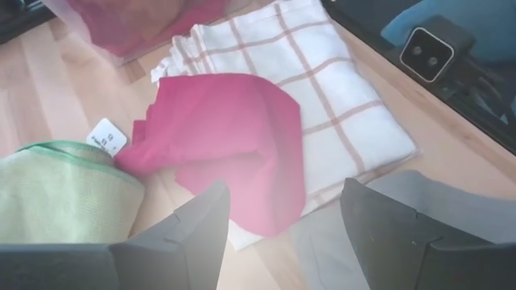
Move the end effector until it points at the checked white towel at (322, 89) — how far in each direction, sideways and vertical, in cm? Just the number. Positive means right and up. 5.4, 2.0
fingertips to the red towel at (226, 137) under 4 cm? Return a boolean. false
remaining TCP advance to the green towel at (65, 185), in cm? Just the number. 9.7
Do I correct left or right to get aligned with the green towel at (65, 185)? left
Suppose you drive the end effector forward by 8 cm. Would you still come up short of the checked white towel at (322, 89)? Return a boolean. true
